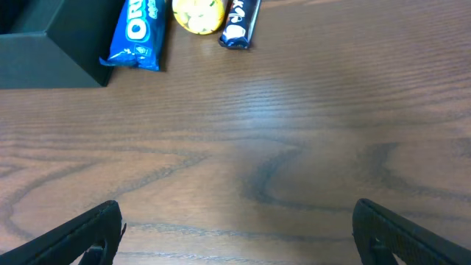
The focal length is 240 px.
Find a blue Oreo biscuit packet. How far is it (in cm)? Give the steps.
Pixel: (140, 32)
Edges: (115, 30), (164, 35)
Span in pixels = sqrt((164 - 115)^2 + (35 - 30)^2) = 49 px
Physical span: about 5.1 cm
Distance = focal length * physical span / span in pixels = 240 * 5.1 / 49 = 25.0 cm
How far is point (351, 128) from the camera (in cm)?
20.6
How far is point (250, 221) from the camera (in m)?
0.19
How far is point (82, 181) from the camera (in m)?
0.22
